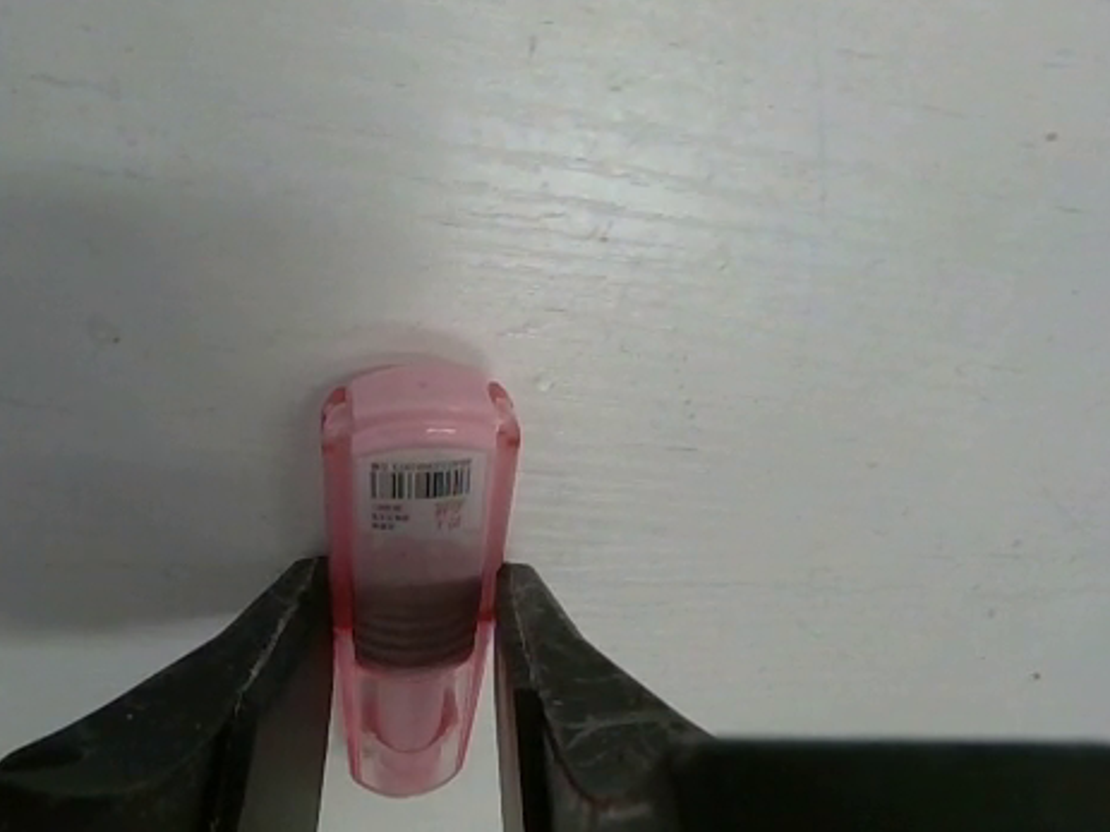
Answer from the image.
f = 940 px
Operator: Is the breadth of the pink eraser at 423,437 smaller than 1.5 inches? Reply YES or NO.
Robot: YES
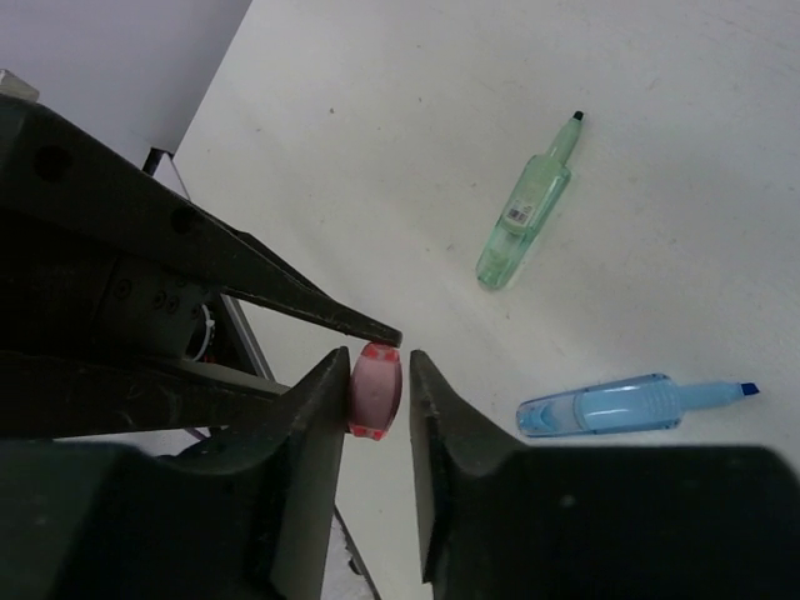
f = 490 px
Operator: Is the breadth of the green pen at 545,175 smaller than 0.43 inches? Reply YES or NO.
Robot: NO
